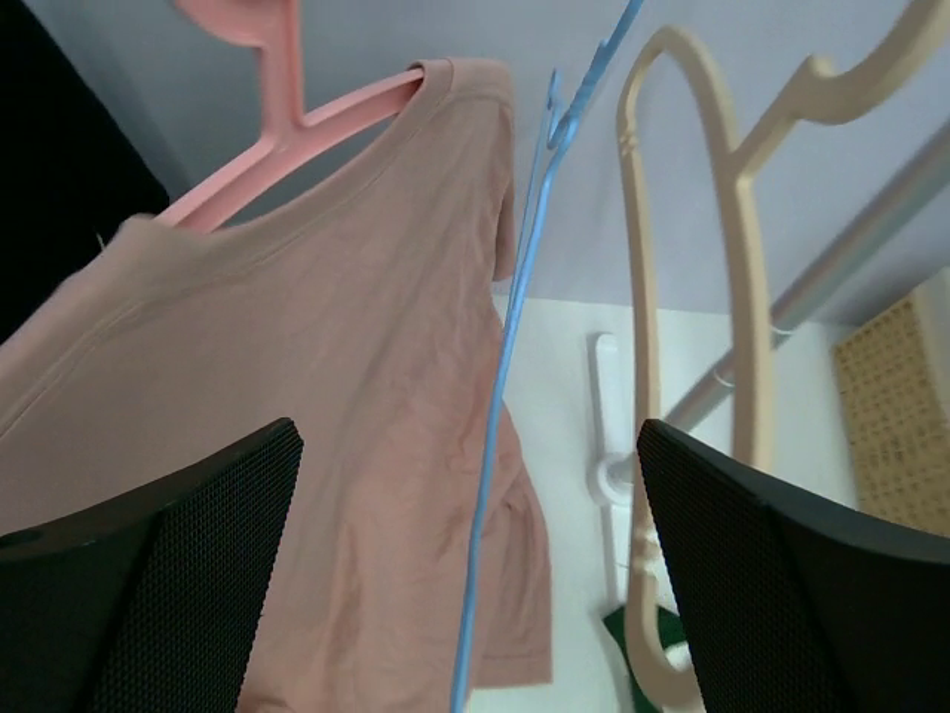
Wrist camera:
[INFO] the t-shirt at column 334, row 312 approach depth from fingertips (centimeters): 13.3
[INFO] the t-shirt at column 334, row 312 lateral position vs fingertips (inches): left: 2.9
